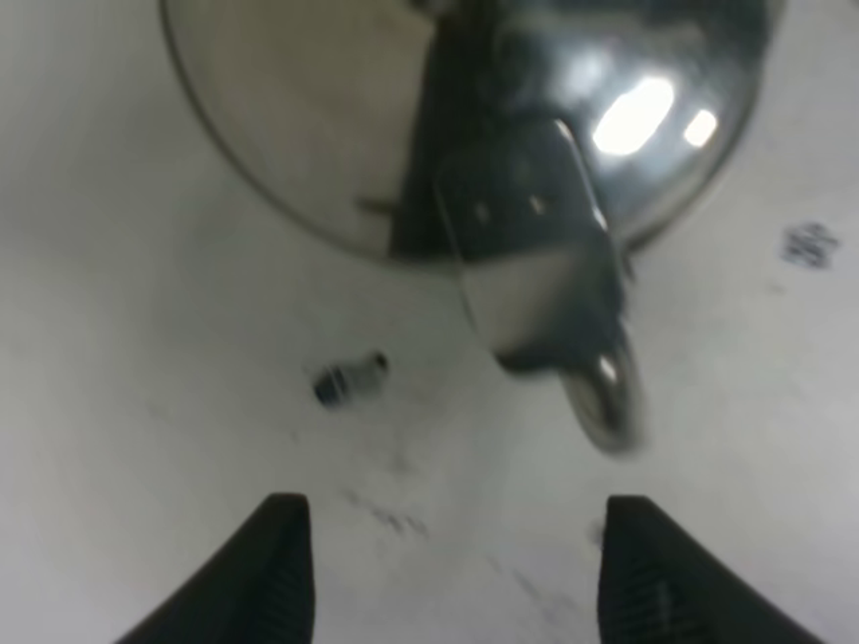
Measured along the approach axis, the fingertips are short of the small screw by 7.6 cm.
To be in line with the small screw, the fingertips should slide 2.4 cm left.
